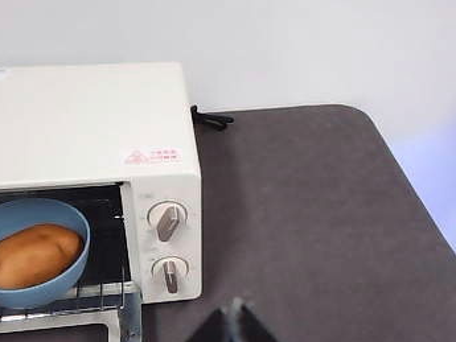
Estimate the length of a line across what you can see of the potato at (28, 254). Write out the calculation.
Actual size ≈ 5.5 cm
Edges: (18, 231), (41, 283)
Size in pixels = √((41 - 18)² + (283 - 231)²) = 57 px
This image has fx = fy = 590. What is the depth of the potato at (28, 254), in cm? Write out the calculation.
Depth = focal length · actual size / size in pixels = 590 · 5.5 / 57 = 56.9 cm
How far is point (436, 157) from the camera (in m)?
1.16
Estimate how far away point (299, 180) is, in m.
0.86
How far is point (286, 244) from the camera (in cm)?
75.7
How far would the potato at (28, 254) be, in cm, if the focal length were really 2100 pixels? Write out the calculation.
Depth = focal length · actual size / size in pixels = 2100 · 5.5 / 57 = 202.6 cm
